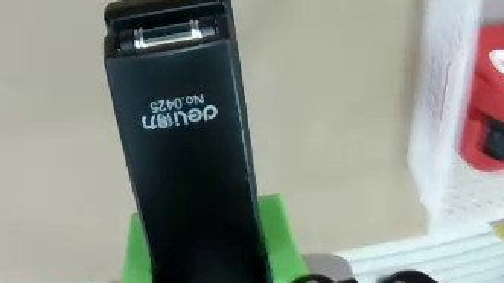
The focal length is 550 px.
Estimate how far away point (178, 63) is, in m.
0.113
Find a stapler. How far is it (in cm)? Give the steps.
Position in the image: (183, 148)
Edges: (137, 210), (257, 190)
Apparent span = √((257 − 137)² + (210 − 190)²) = 122 px
Real span ≈ 2.7 cm
Depth = focal length × real span / apparent span = 550 × 2.7 / 122 = 12.2 cm
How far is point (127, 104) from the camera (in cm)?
11.5
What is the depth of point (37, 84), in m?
0.363
